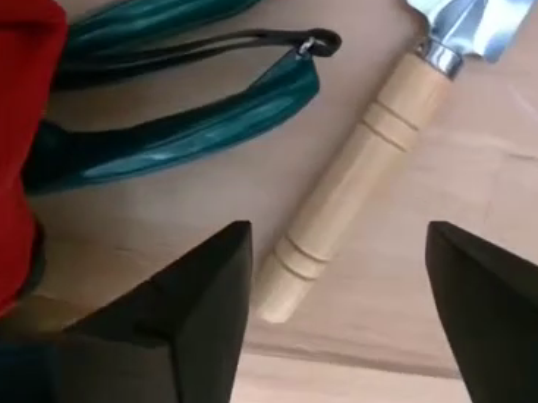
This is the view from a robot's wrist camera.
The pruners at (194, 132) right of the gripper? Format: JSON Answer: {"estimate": false}
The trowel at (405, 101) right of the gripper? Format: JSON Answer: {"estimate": true}
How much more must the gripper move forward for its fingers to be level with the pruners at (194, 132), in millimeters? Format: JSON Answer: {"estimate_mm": 25}
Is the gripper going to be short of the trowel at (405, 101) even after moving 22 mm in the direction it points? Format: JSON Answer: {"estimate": true}
